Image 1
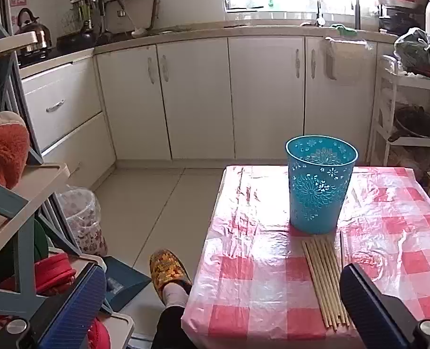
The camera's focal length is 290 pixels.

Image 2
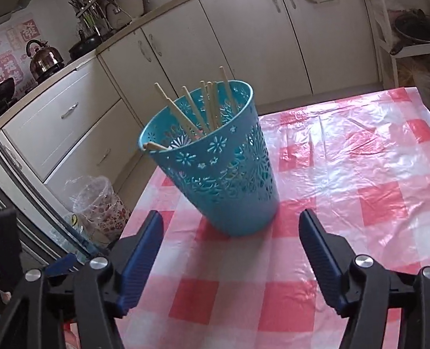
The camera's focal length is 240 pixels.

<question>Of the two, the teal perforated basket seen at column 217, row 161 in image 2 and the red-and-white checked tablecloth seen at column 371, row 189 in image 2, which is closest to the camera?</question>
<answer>The closer one is the teal perforated basket.</answer>
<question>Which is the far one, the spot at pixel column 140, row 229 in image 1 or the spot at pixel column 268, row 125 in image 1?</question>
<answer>The spot at pixel column 268, row 125 in image 1 is the farther one.</answer>
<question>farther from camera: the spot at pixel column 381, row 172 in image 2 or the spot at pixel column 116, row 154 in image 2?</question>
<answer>the spot at pixel column 116, row 154 in image 2</answer>
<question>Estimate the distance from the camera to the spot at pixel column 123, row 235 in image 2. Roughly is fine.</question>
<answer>Depth: 39cm.</answer>
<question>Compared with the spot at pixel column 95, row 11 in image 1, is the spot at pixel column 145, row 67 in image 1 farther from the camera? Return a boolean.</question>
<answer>false</answer>
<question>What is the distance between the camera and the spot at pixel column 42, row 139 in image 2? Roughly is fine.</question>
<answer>Roughly 96cm from the viewpoint.</answer>
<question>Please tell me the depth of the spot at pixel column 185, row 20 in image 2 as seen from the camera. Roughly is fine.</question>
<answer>Its depth is about 103cm.</answer>
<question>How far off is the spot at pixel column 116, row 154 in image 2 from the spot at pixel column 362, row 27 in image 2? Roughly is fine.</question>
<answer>Just about 151cm.</answer>
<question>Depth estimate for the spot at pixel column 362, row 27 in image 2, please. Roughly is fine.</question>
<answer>80cm.</answer>
